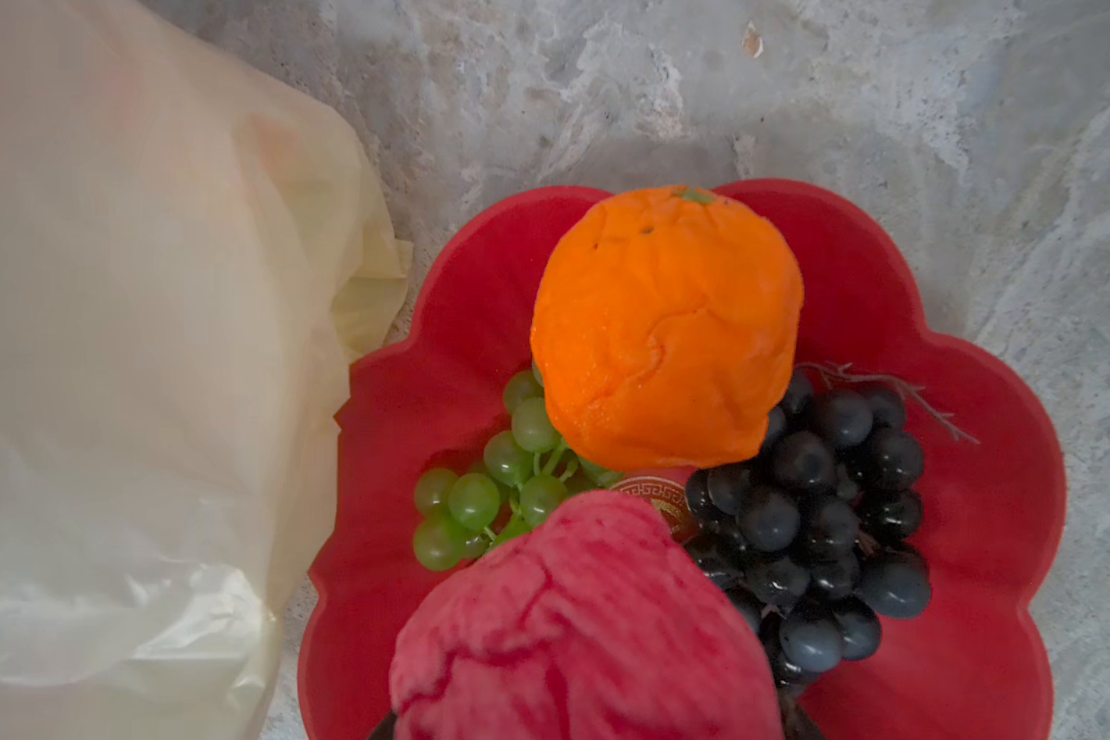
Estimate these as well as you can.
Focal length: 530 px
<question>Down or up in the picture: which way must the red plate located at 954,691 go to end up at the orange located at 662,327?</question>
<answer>up</answer>
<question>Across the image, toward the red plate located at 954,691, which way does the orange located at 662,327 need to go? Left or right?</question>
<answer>right</answer>
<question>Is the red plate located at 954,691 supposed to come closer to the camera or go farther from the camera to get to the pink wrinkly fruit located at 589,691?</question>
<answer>closer</answer>
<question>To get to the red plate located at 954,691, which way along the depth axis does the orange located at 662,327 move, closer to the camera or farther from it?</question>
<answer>farther</answer>
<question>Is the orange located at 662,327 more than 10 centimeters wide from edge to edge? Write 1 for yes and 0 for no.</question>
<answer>0</answer>
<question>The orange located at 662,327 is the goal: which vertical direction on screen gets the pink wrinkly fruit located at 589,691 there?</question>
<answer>up</answer>
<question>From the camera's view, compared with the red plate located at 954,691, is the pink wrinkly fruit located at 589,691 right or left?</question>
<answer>left</answer>
